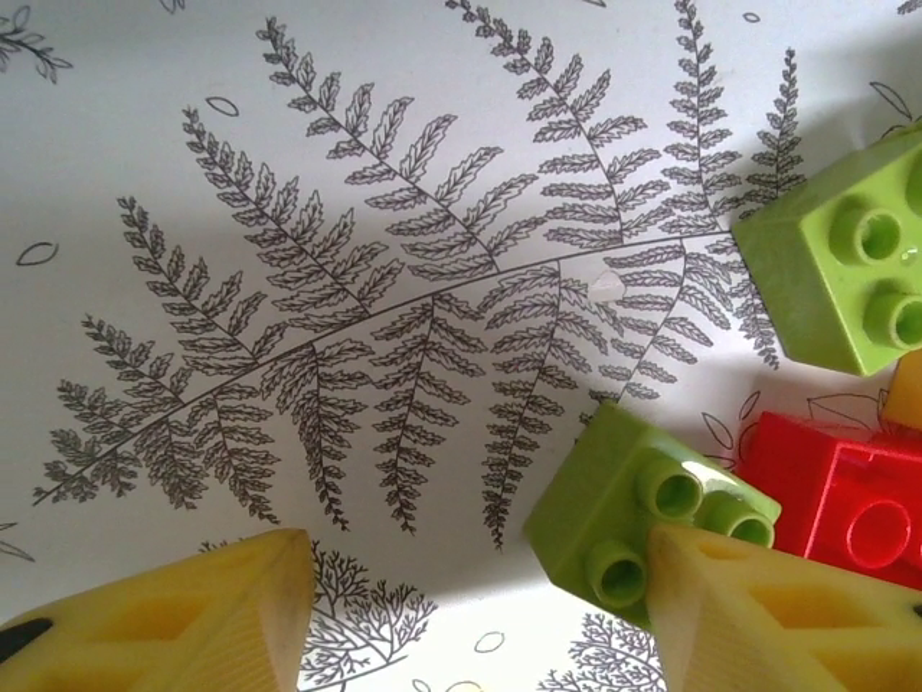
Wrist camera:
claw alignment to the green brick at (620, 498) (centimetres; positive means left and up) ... -2.4, +0.8
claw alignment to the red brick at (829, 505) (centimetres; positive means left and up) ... -6.2, +0.4
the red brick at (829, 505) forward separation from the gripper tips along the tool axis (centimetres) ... 0.7
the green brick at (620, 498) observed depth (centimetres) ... 9.3
